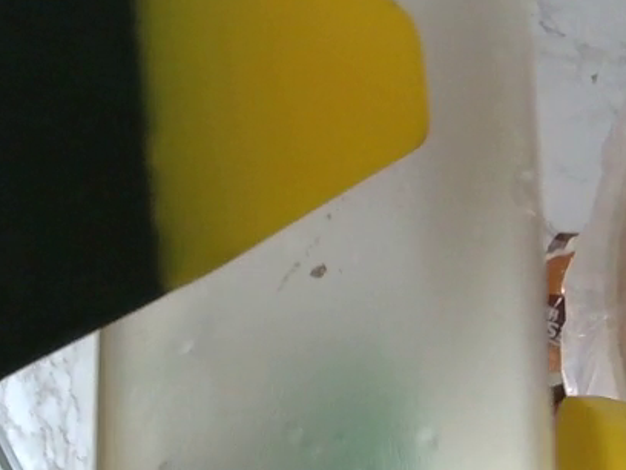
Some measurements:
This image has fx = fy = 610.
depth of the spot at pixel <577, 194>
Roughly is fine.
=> 49 cm.
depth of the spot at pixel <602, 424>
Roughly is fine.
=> 9 cm.
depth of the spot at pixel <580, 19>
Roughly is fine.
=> 55 cm.
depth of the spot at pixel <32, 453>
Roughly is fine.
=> 60 cm.
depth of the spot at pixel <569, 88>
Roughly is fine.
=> 53 cm.
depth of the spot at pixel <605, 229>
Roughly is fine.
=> 18 cm.
